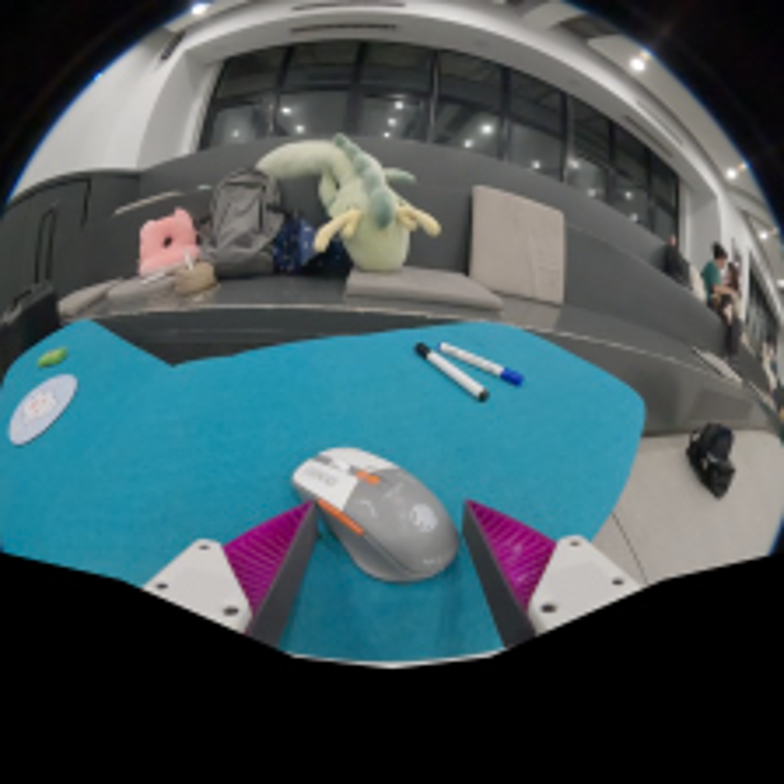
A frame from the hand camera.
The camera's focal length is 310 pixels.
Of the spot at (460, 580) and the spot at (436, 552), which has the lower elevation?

the spot at (460, 580)

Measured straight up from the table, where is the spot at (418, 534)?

1.4 inches

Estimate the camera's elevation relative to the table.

7.2 inches

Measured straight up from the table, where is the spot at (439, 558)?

0.9 inches

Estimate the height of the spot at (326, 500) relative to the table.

1.3 inches

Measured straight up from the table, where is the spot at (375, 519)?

1.6 inches

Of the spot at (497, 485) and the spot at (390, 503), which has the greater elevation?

the spot at (390, 503)

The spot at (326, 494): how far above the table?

1.4 inches

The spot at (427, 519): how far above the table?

1.5 inches

